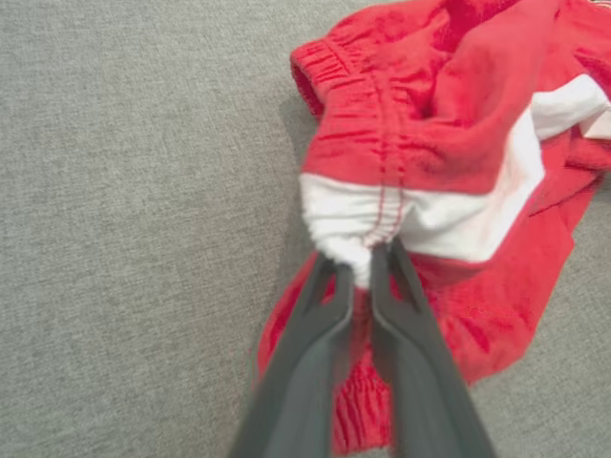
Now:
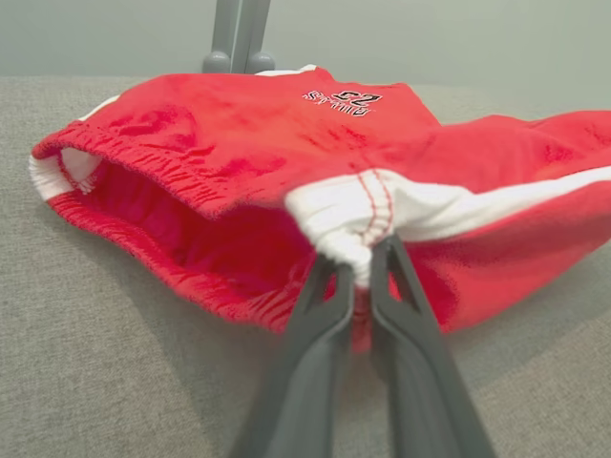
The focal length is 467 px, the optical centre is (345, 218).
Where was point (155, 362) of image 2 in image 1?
[139, 156]
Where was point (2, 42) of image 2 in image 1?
out of view
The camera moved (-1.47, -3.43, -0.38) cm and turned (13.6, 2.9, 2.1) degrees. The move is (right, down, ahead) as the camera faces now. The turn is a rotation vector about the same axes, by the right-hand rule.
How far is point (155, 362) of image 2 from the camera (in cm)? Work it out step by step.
Same point in image 1: (139, 156)
Lens distortion: small
Corrected for the turn = (139, 156) rotated by (-13.6, -2.9, -2.1) degrees = (110, 275)
Parallax in y = 275 - 362 = -87 px
Pixels from centre = 275 - 218 = 57 px
Depth = (focal length * move down - pixels from centre * move ahead) / parallax = (467 * (-3.43) - 57 * (-0.38)) / (-87) = (-1601.81 - (-21.66)) / (-87) = -1580.15 / (-87) = 18.2 cm
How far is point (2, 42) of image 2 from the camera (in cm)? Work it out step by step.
Same point in image 1: out of view, so can't triangulate
Depth: about 53.1 cm
